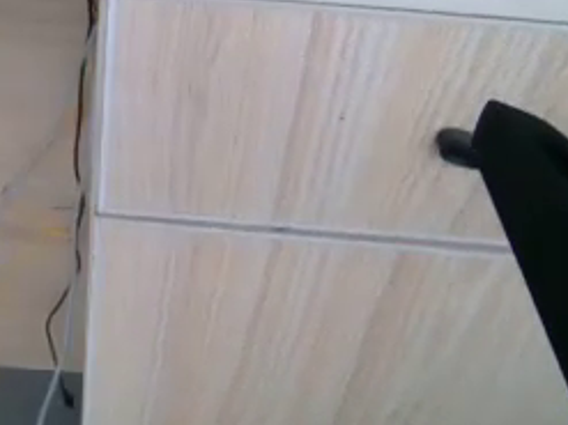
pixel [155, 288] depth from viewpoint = 17.5 in
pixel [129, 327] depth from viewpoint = 18.4 in
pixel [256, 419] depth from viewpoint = 21.2 in
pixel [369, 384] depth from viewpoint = 20.5 in
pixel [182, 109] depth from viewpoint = 14.1 in
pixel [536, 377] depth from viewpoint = 20.7 in
